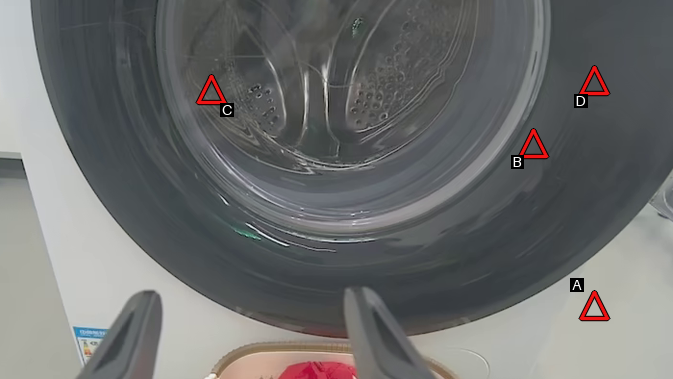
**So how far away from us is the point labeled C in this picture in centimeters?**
45

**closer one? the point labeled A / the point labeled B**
point labeled B

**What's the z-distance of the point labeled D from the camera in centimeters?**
39

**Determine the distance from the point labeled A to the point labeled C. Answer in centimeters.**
95

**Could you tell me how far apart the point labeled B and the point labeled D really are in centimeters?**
6

